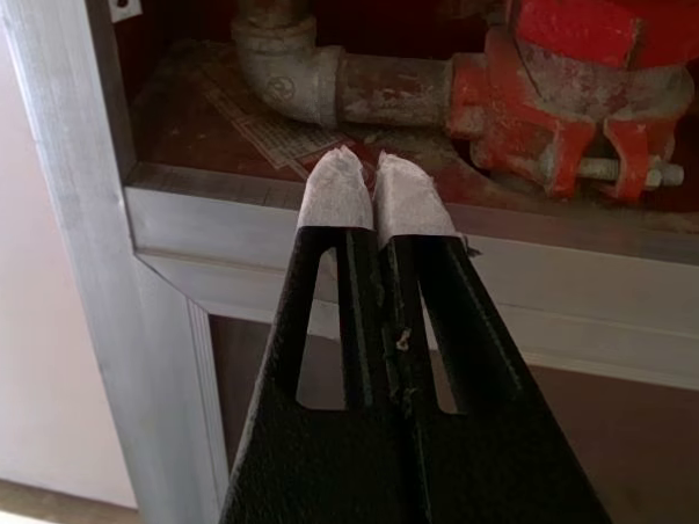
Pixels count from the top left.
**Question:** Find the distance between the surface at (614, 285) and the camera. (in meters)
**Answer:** Depth: 0.314 meters.

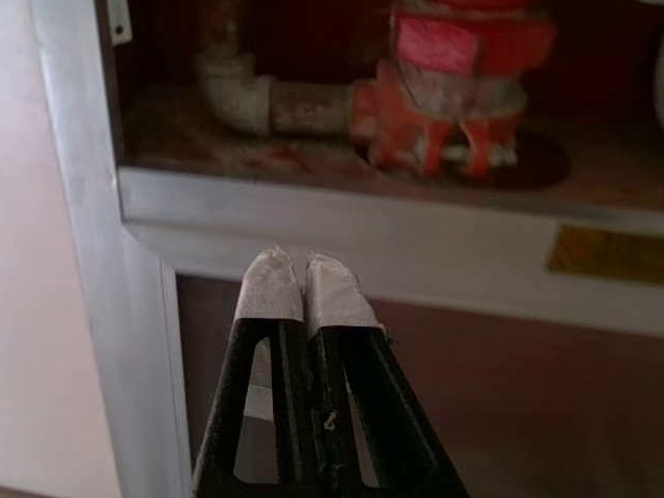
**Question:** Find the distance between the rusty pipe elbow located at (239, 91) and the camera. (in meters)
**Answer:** Depth: 0.447 meters.

